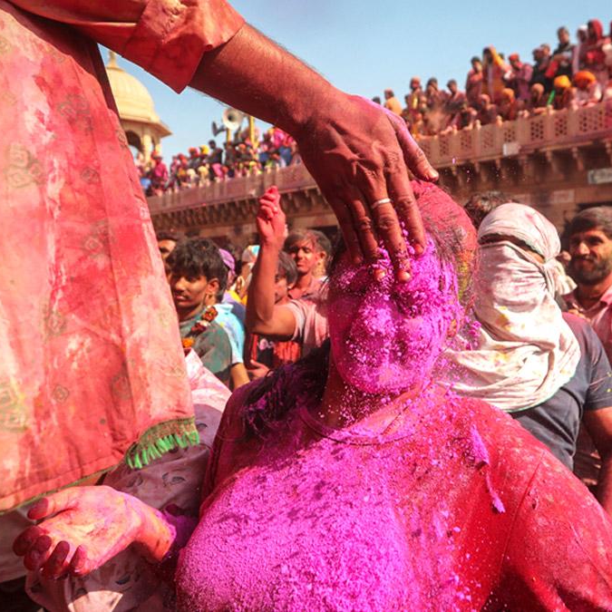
- the man with white scarf on head @ [543, 356] ↔ the person in red shirt @ [368, 477] distance: 63.9 centimetres.
- the point at [167, 364] ↔ the point at [48, 214] distance: 17.2 centimetres.
- the point at [127, 324] ↔ the point at [113, 244] distance: 7.4 centimetres.
- the man with white scarf on head @ [543, 356] distance from viewpoint: 146.1 centimetres.
- the point at [167, 364] or the person in red shirt @ [368, 477] nearer camera: The point at [167, 364].
- depth of the point at [113, 244]: 68.9 centimetres.
- distance camera to the point at [48, 214]: 65.2 centimetres.
